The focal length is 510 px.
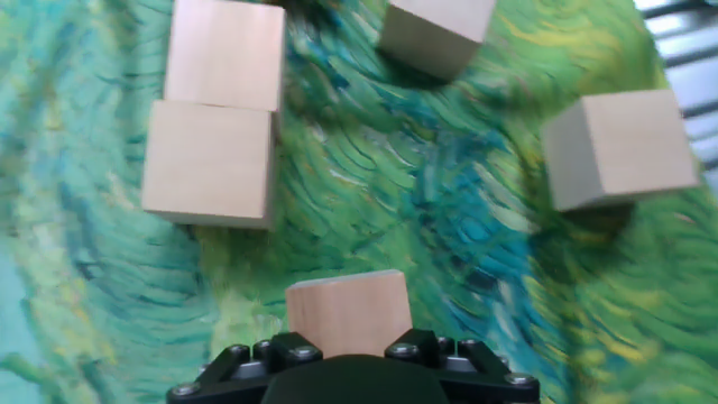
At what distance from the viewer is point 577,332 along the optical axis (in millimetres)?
304

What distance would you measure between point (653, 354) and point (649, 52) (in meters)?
0.195

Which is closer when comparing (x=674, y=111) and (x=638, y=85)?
(x=674, y=111)

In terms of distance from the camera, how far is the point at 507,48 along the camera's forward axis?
35.2cm

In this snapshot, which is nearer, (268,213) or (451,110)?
(268,213)

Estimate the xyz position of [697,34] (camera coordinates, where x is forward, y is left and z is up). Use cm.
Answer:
(35.2, -23.2, 11.3)

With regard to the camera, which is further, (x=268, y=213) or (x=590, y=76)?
(x=590, y=76)

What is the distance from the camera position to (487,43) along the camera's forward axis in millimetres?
353

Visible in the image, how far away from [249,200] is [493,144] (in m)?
0.158

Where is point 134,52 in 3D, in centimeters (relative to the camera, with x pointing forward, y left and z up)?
(35.8, 16.1, 10.2)

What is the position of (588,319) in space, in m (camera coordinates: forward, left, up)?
(0.306, -0.136, -0.073)

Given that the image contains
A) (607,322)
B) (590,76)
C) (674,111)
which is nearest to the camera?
(674,111)

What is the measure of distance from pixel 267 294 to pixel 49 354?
13.9 centimetres

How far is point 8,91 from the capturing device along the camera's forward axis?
1.166 ft

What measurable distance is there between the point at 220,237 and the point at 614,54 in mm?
287

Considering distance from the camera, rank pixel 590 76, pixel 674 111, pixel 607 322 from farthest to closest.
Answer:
pixel 590 76 → pixel 607 322 → pixel 674 111

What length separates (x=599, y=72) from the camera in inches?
13.15

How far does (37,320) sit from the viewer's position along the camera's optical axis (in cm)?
32.0

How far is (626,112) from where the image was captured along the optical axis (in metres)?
0.282

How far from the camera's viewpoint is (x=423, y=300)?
12.40 inches

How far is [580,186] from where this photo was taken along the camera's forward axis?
29.5 cm

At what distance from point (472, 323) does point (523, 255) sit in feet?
0.174

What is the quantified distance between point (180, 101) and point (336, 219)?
0.117m
